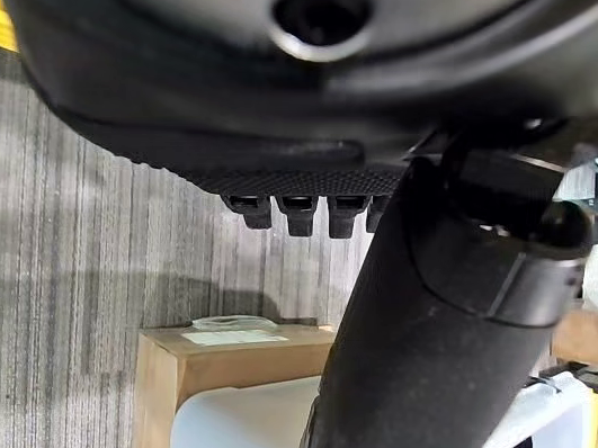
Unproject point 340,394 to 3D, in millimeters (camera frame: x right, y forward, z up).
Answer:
(9, 73, -38)

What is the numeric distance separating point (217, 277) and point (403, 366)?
0.55m

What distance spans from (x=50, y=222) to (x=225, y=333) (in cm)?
27.4

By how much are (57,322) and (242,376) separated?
0.27 meters

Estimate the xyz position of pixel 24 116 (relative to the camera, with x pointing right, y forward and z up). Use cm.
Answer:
(-34.8, 47.9, 13.5)

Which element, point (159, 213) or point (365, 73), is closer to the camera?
point (365, 73)

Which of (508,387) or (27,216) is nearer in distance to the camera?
(508,387)

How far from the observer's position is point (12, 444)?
45.0cm

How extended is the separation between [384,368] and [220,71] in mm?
59

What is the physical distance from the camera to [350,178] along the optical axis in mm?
80

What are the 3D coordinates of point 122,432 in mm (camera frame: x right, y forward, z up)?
(-264, 510, -313)

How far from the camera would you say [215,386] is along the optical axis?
39.4cm

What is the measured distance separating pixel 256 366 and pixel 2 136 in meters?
0.43

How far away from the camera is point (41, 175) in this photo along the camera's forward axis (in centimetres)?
48.5

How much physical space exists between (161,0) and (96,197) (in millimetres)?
536

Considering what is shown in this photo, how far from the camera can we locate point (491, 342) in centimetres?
5.7

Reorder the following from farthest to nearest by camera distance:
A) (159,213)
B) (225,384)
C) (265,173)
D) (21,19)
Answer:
(159,213) > (225,384) > (265,173) > (21,19)

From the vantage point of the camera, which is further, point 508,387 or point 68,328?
point 68,328

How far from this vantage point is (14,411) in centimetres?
45.4

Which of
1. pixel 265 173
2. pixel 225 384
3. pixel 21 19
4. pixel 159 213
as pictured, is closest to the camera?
pixel 21 19

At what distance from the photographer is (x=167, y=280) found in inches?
21.50

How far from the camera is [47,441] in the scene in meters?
0.47

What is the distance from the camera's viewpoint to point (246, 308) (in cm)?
61.0
